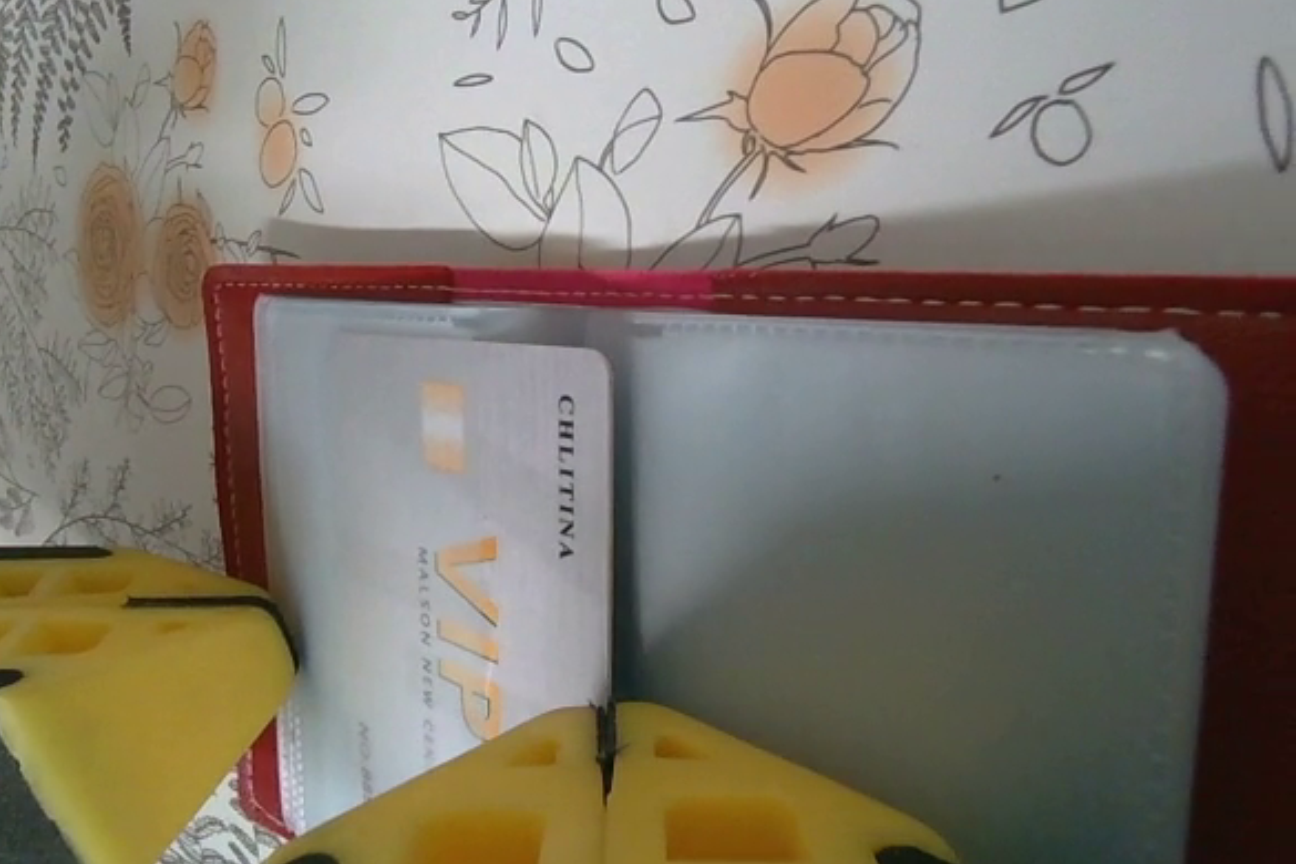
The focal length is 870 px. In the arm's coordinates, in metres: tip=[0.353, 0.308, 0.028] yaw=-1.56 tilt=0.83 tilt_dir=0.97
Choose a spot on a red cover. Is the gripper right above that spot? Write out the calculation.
Red cover: at (1239, 320)
Going straight down, the gripper lands at: (678, 716)
Error right in the picture ≈ 0.054 m
Error up in the picture ≈ 0.042 m
Picture right, in the arm's axes = (cos(yaw), sin(yaw)) = (cos(-1.56), sin(-1.56)) = (0.011, -1.000)
Picture up, in the arm's axes = (-sin(yaw), cos(yaw)) = (1.000, 0.011)
Move = error right × picture right + error up × picture up = 0.054 × (0.011, -1.000) + 0.042 × (1.000, 0.011) = (0.043, -0.054) m
Goal = tip + move = (0.353, 0.308) + (0.043, -0.054) = (0.396, 0.254) m
Length of the move = √(0.043² + (-0.054)²) = 0.069 m
Lined up (within 0.02 m)? 0.069 ≥ 0.02, so no
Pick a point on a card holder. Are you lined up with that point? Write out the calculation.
Card holder: at (1071, 537)
Going straight down, the gripper lands at: (678, 716)
Error right in the picture ≈ 0.044 m
Error up in the picture ≈ 0.027 m
Picture right, in the arm's axes = (cos(yaw), sin(yaw)) = (cos(-1.56), sin(-1.56)) = (0.011, -1.000)
Picture up, in the arm's axes = (-sin(yaw), cos(yaw)) = (1.000, 0.011)
Move = error right × picture right + error up × picture up = 0.044 × (0.011, -1.000) + 0.027 × (1.000, 0.011) = (0.027, -0.044) m
Goal = tip + move = (0.353, 0.308) + (0.027, -0.044) = (0.380, 0.264) m
Length of the move = √(0.027² + (-0.044)²) = 0.052 m
Lined up (within 0.02 m)? 0.052 ≥ 0.02, so no
